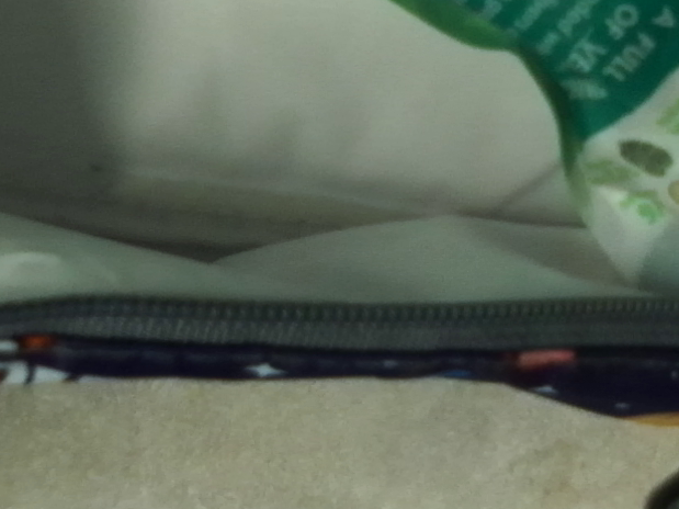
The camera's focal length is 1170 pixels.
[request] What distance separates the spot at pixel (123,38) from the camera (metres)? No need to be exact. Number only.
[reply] 0.20
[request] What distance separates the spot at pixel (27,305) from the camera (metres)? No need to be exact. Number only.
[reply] 0.14
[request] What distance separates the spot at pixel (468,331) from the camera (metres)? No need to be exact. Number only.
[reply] 0.16
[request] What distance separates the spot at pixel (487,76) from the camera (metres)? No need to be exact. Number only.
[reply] 0.20
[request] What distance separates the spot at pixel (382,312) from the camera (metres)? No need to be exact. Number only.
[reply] 0.16
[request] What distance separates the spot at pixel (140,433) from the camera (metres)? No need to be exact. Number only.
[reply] 0.25
